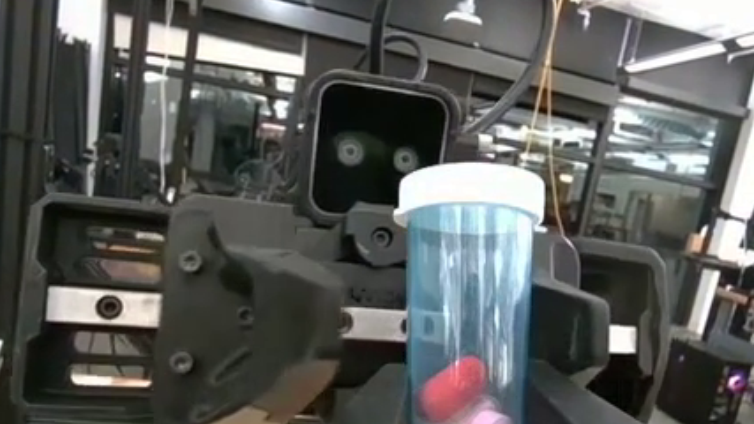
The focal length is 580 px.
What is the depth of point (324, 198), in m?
0.184
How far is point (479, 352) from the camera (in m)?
0.092
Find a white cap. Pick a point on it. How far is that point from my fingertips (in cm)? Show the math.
Where the fingertips would meet: pixel (475, 393), depth ≈ 10.9 cm
White cap: pixel (467, 182), depth ≈ 9.1 cm
Ahead = object depth − fingertip depth = 9.1 − 10.9 = -1.8 cm
Right of the fingertips ≈ -0.3 cm
Down from the fingertips ≈ -3.6 cm
Straight-line distance = √(ahead² + right² + down²) = √((-1.8)² + (-0.3)² + (-3.6)²) = 4.0 cm
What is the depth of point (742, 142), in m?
5.040
